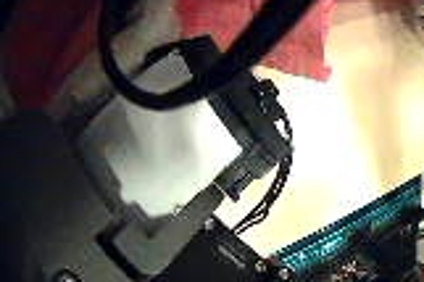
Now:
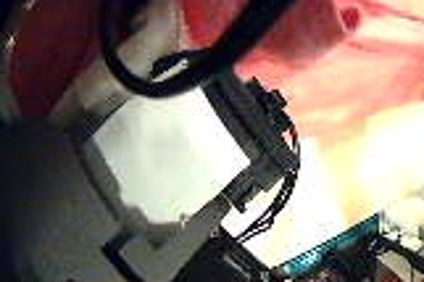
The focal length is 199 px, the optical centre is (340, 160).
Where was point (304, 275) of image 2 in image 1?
[324, 268]
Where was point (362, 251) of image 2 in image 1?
[399, 234]
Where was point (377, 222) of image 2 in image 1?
[419, 189]
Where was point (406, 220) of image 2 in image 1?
out of view
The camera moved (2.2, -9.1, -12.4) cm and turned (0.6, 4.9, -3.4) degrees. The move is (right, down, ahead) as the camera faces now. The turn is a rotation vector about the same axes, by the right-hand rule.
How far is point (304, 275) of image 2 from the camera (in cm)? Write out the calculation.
In image 1: (324, 268)
Lens distortion: too large to triangulate
Estimated depth ≈ 45.7 cm
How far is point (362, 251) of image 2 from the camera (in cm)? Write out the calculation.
In image 1: (399, 234)
Lens distortion: too large to triangulate
Estimated depth ≈ 55.4 cm
